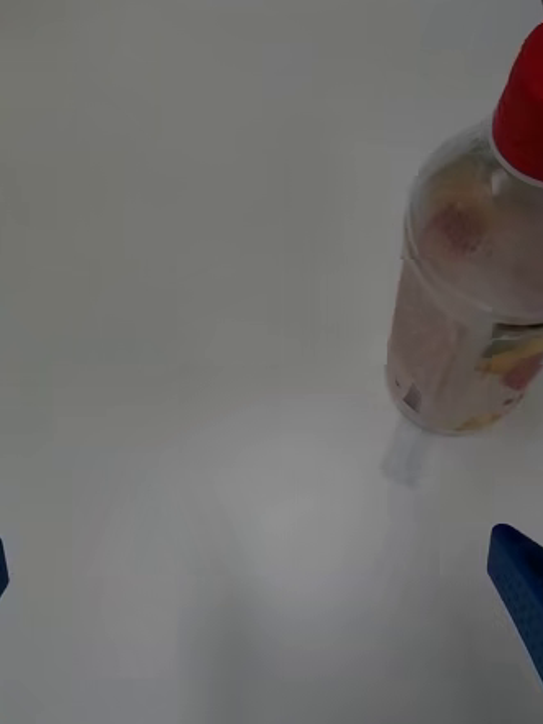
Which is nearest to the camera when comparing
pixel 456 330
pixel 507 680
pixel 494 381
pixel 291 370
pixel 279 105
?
pixel 456 330

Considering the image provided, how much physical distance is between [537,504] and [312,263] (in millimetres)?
167

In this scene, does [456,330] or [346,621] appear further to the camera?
[346,621]

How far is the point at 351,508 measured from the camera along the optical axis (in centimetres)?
31.2

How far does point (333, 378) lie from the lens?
33.4cm

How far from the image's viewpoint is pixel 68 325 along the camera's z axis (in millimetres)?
360

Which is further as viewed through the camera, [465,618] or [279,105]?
[279,105]

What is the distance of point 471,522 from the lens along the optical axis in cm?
30.3

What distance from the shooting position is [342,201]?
36.9 centimetres

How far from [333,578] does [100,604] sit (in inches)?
4.44

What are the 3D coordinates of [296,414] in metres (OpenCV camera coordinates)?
(0.012, 0.027, 0.330)

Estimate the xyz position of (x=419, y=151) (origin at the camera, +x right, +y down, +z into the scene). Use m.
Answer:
(0.085, -0.121, 0.375)

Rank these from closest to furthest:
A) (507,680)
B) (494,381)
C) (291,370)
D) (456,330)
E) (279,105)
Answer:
(456,330), (494,381), (507,680), (291,370), (279,105)

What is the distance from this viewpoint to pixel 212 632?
29.8 cm

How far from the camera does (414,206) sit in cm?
19.6

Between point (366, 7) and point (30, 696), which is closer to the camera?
point (30, 696)

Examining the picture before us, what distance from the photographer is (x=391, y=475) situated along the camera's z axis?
1.033 ft

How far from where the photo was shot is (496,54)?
39.2 centimetres

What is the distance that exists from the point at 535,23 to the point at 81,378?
344mm

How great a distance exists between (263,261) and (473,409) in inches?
5.75

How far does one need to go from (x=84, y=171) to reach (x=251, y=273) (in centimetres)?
13.0

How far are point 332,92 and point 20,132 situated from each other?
0.658 feet

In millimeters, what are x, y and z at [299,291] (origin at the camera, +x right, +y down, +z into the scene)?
(15, -38, 353)
